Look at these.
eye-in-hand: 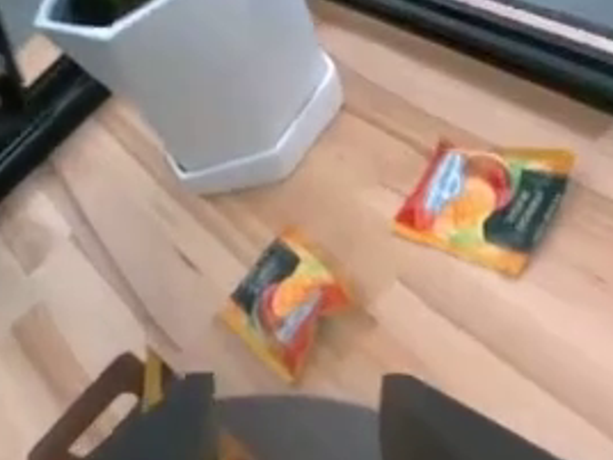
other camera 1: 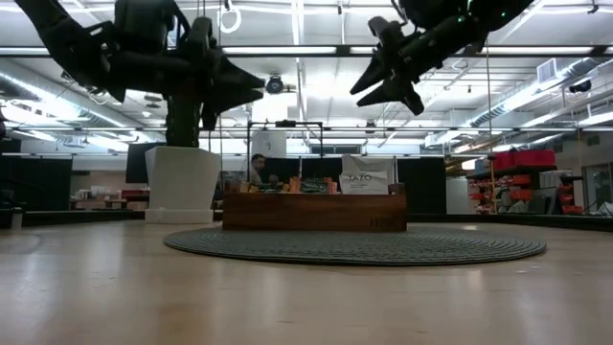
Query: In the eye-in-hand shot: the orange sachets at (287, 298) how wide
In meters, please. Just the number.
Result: 0.061
